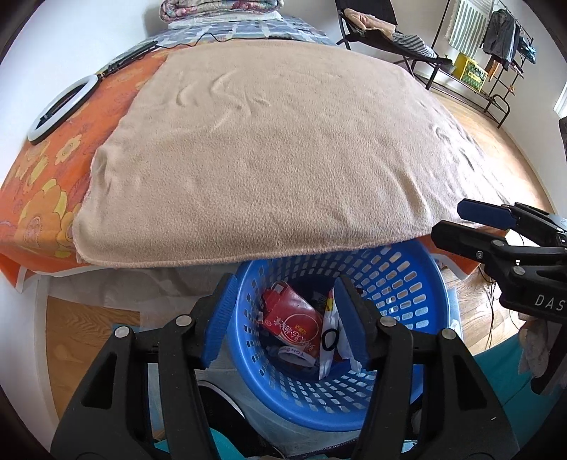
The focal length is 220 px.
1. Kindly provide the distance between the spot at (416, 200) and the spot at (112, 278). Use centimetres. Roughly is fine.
Around 62 cm.
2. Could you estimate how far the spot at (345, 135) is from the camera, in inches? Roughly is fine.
Depth: 9 in.
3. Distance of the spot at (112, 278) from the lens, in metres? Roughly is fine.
Depth: 0.40 m.
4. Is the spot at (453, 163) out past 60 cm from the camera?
nope
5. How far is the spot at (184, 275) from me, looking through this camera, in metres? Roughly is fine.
Roughly 0.43 m.
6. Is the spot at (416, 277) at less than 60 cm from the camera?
yep
